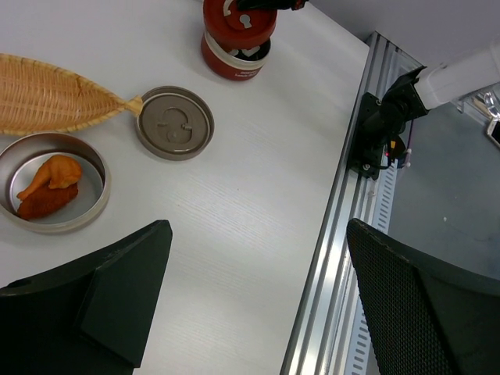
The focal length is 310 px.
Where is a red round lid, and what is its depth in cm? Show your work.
Position in the image: (245, 29)
Edges: (204, 16), (271, 33)
Span in the image = sqrt((271 - 204)^2 + (33 - 16)^2) = 69 px
Physical span: about 10.4 cm
Distance = focal length * physical span / span in the image = 310 * 10.4 / 69 = 46.7 cm
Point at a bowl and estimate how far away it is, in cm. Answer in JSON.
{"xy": [21, 159], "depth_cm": 35.5}
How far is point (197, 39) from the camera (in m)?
0.535
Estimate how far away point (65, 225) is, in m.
0.327
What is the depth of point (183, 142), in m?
0.456
